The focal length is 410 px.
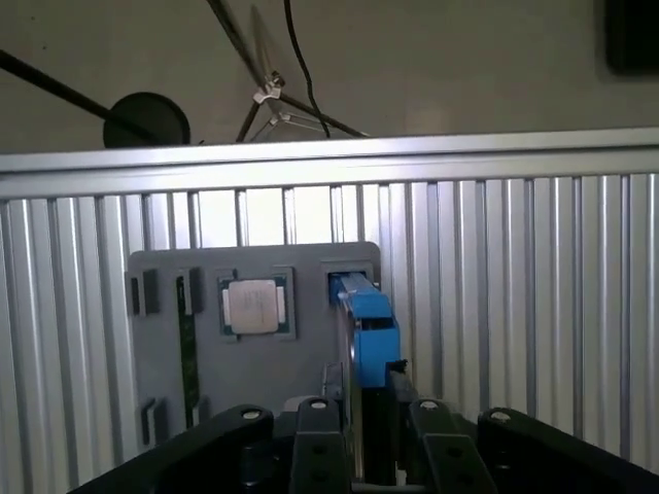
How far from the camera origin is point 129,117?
107.2cm

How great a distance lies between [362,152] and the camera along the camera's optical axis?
13.23 inches

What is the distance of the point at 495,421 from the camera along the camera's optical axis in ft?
0.318

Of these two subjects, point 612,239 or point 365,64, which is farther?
point 365,64

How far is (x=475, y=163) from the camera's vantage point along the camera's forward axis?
34.0cm

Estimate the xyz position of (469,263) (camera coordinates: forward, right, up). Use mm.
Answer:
(341, 117, -9)

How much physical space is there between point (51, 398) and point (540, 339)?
0.414 m

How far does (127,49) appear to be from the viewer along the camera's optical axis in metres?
1.103

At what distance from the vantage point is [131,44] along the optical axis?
1102 millimetres

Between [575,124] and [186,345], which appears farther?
[575,124]

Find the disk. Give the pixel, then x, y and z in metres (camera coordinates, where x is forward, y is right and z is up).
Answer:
[368,327], at (0.178, 0.017, -0.033)

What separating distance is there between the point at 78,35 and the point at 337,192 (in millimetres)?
1163

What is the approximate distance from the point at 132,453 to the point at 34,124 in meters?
1.141

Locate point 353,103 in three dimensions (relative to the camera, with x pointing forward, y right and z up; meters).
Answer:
(1.110, 0.067, 0.408)

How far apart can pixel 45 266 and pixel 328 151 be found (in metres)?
0.254

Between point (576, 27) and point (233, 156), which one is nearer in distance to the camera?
point (233, 156)

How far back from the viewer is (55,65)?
1.106 metres

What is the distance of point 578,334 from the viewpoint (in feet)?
1.129
